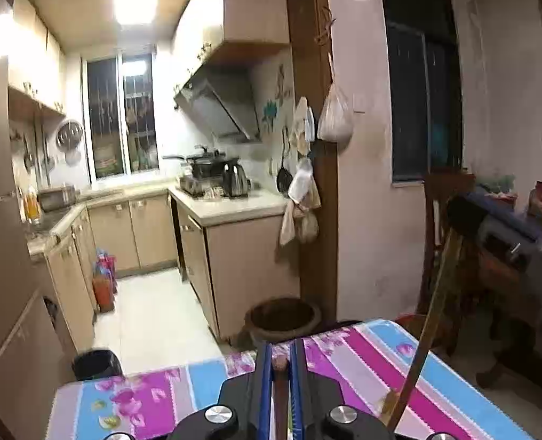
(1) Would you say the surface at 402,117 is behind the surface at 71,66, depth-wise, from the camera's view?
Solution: No
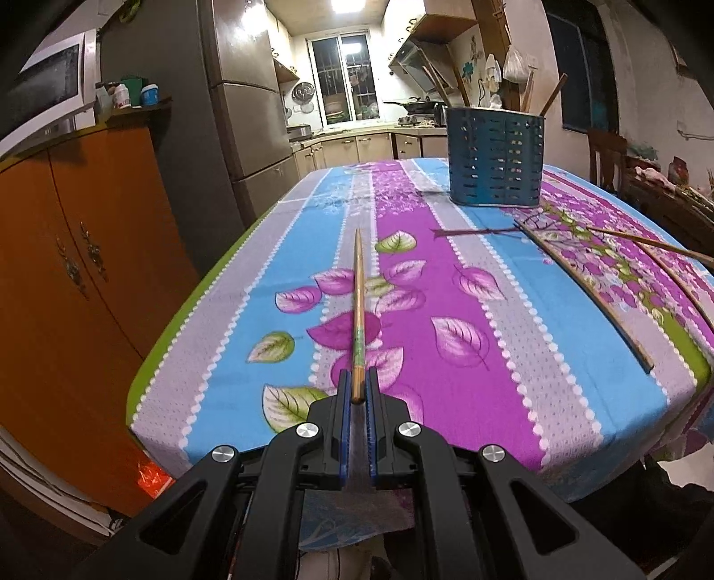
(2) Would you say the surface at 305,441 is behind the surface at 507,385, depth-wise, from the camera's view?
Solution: No
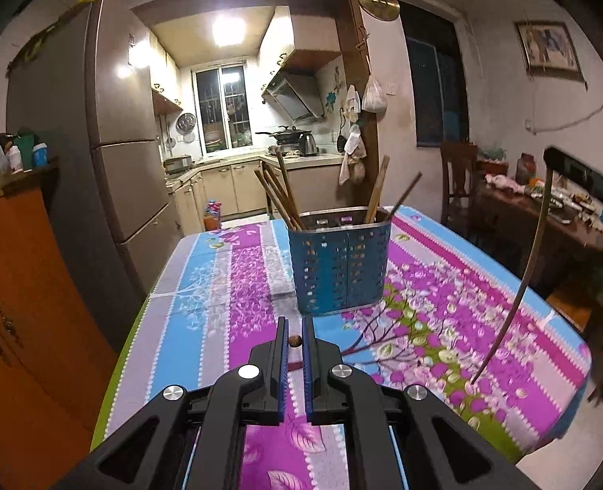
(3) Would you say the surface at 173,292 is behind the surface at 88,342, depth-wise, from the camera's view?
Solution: No
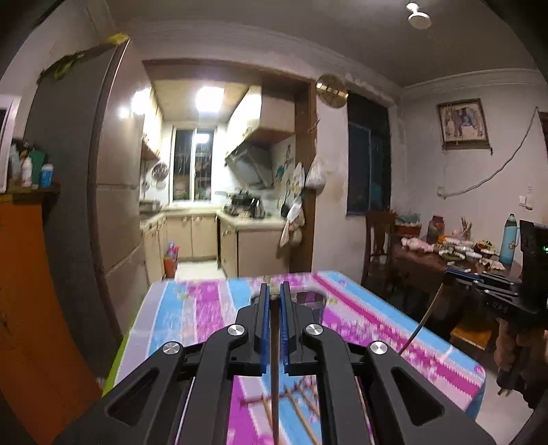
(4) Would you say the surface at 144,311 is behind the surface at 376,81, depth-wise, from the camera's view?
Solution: No
